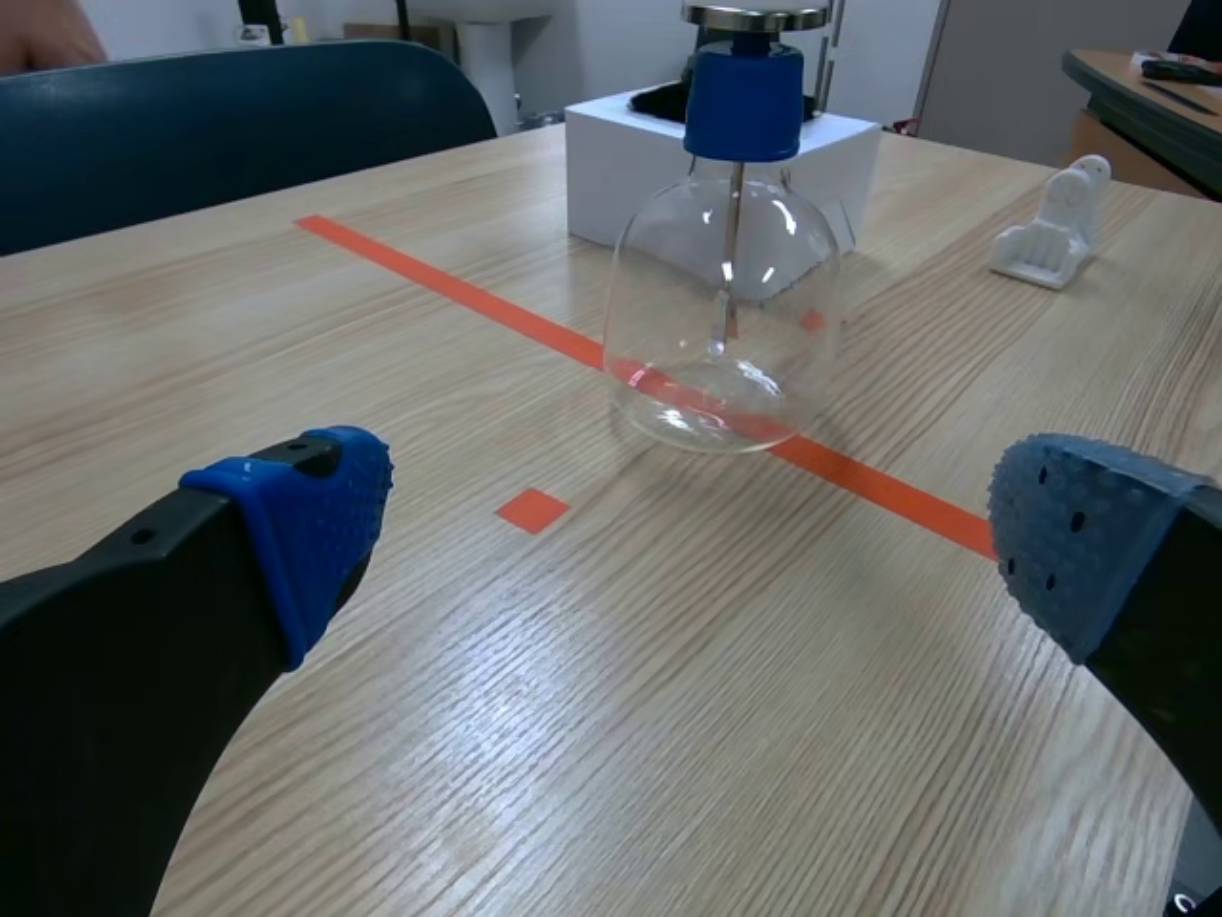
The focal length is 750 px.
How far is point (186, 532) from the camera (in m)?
0.074
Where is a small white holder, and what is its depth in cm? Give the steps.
Pixel: (1041, 253)
Endpoints: (1016, 278), (1109, 179)
Apparent span = sqrt((1109 - 1016)^2 + (278 - 179)^2) = 136 px
Real span ≈ 7.9 cm
Distance = focal length * real span / apparent span = 750 * 7.9 / 136 = 43.6 cm
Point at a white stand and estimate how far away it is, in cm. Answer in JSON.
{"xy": [485, 46], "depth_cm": 218.7}
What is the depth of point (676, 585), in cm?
24.8
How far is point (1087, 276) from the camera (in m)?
0.481
